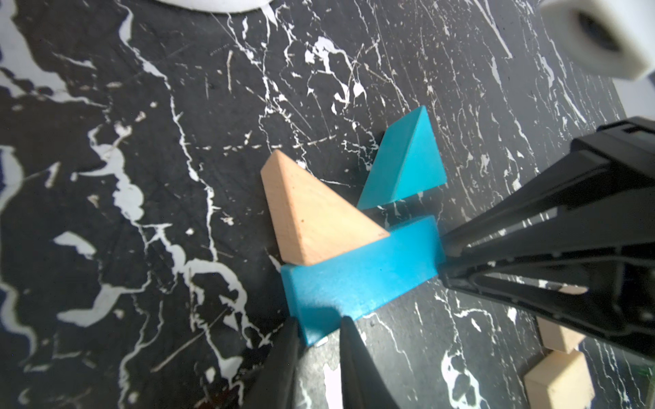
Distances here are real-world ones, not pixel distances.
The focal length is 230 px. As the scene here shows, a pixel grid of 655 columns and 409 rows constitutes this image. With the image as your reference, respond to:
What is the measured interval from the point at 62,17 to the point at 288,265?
12.2 cm

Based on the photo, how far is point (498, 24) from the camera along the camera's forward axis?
0.243 meters

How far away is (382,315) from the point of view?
0.122 metres

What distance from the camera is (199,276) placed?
0.295 feet

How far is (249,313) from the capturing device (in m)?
0.095

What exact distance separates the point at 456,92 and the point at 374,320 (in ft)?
0.584

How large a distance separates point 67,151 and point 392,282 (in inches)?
5.27

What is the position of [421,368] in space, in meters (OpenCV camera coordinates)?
(0.056, 0.088, 0.127)

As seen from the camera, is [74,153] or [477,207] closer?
[74,153]

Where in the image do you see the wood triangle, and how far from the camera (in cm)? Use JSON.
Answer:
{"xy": [311, 219], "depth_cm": 8.6}

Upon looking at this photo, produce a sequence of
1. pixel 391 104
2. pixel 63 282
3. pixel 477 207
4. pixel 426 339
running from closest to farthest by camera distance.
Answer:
pixel 63 282 < pixel 426 339 < pixel 391 104 < pixel 477 207

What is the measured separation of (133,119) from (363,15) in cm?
15.1

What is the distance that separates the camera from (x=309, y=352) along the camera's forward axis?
103 mm

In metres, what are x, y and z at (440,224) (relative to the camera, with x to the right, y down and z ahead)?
(0.080, 0.015, 0.153)

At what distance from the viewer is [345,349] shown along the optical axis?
0.076 metres

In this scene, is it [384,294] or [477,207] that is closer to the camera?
[384,294]

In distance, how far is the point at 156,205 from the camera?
8.8cm

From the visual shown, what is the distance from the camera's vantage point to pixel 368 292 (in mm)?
98
